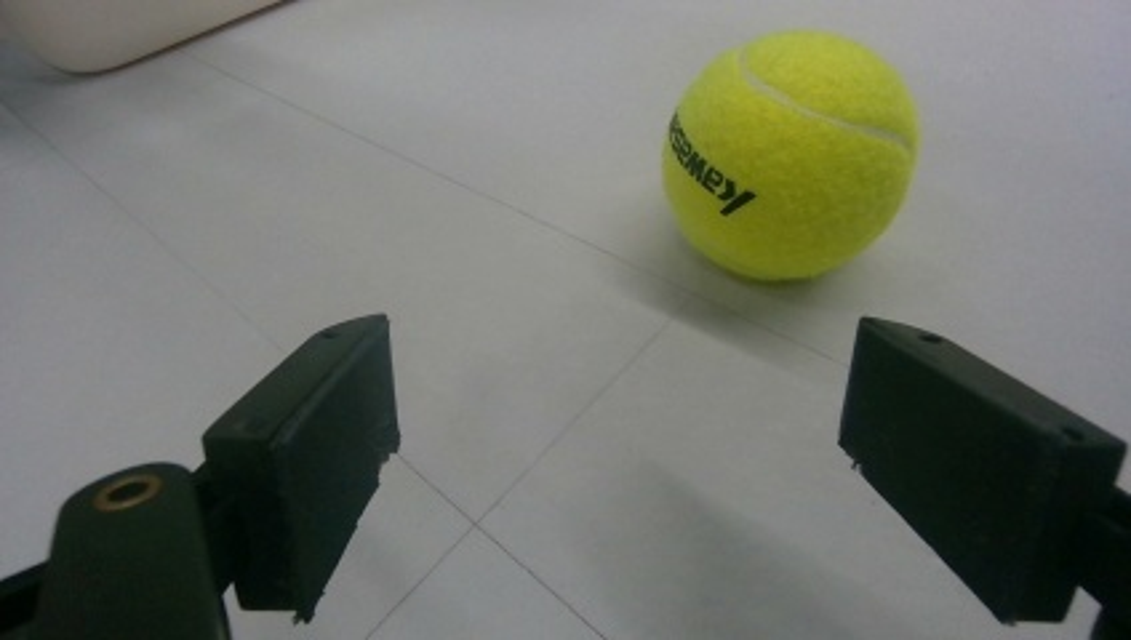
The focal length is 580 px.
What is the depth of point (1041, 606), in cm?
6.6
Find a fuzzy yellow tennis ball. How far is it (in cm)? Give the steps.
Pixel: (790, 145)
Endpoints: (665, 156), (913, 156)
Apparent size = 913 - 665 = 248 px
True size ≈ 6.1 cm
Distance = focal length · true size / apparent size = 580 · 6.1 / 248 = 14.3 cm
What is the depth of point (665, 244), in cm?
19.6
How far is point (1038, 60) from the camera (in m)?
0.258
